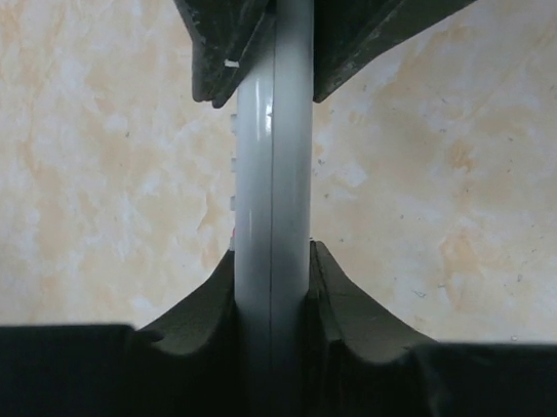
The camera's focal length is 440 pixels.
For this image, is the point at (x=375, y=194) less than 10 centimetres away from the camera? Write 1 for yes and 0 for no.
0
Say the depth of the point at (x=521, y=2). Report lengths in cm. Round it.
20 centimetres
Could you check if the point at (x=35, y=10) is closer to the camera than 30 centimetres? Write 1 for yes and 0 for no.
0
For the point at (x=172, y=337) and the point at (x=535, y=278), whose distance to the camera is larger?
The point at (x=535, y=278)
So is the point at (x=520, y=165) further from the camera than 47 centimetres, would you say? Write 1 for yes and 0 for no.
0
